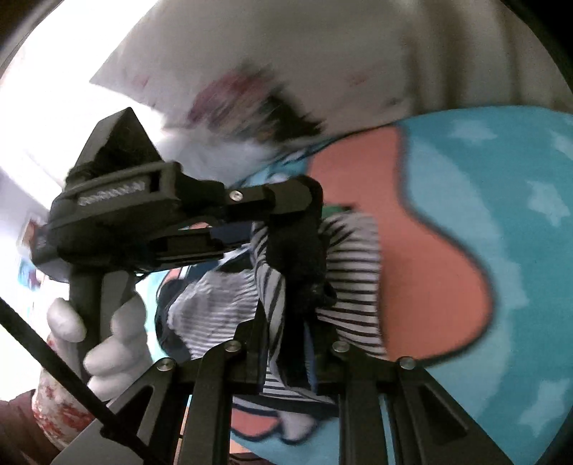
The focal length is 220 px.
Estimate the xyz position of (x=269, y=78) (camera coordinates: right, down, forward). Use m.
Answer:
(-0.012, -0.145, 0.154)

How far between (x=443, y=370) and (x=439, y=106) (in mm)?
295

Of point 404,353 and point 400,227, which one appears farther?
point 400,227

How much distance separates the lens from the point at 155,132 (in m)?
0.304

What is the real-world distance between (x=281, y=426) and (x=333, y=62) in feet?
1.075

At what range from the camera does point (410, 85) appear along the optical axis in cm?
16.9

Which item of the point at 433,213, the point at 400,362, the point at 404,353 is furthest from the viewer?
the point at 433,213

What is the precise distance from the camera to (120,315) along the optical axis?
99mm

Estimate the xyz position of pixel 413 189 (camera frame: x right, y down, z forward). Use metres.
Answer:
(0.124, -0.051, 0.179)

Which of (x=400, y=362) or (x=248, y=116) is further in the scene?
(x=248, y=116)

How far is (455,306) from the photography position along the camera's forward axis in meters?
0.122

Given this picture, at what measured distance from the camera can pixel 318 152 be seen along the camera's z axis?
0.274m

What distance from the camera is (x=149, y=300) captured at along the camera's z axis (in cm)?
41.0

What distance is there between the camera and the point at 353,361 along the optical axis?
6.6cm

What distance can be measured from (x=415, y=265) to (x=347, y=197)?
10.2 cm

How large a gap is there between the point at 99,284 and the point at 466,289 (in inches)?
9.75

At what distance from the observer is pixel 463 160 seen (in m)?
0.153
